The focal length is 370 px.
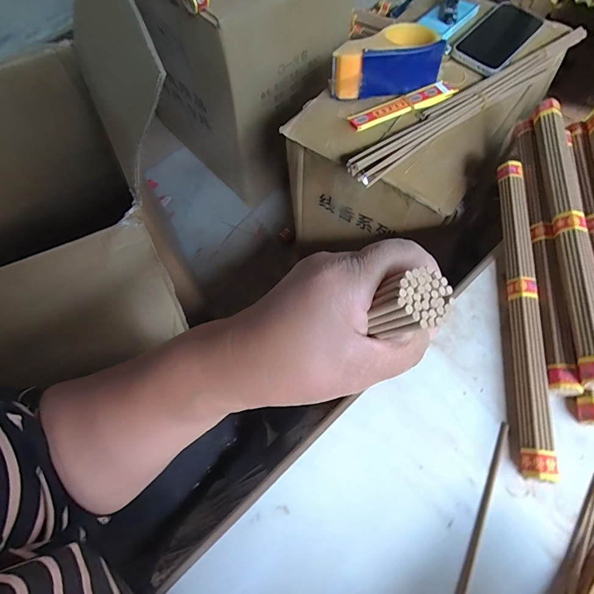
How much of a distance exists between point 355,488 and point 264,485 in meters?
0.07

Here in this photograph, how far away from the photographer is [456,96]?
1.692 feet

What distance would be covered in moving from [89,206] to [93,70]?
39.9 centimetres

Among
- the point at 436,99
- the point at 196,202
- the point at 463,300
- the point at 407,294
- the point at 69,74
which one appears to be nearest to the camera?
the point at 407,294

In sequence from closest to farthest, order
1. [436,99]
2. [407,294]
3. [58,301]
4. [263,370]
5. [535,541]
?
1. [407,294]
2. [263,370]
3. [535,541]
4. [58,301]
5. [436,99]

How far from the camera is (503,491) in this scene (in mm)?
301

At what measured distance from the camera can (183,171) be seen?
38.99 inches

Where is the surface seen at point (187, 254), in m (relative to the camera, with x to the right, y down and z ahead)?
(-0.282, -0.109, 0.958)

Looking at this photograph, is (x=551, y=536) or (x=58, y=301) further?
(x=58, y=301)

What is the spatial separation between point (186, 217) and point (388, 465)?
0.82 metres

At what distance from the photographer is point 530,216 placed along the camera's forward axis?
0.39m

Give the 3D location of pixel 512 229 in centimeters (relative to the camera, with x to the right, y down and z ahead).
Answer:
(22.0, -6.9, 37.9)

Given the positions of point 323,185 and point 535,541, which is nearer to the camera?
point 535,541

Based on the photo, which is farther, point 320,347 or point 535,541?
point 535,541

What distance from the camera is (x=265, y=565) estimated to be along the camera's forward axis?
0.29m

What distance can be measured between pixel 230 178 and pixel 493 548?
860mm

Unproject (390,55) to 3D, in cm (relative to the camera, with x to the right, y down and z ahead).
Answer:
(11.9, -30.8, 47.4)

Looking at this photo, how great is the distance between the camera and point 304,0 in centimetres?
64.1

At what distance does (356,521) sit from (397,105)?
49.3 centimetres

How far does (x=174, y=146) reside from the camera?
1.00 m

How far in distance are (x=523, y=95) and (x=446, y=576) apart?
0.60 meters

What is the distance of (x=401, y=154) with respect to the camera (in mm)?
478

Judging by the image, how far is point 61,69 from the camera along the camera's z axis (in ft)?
1.87
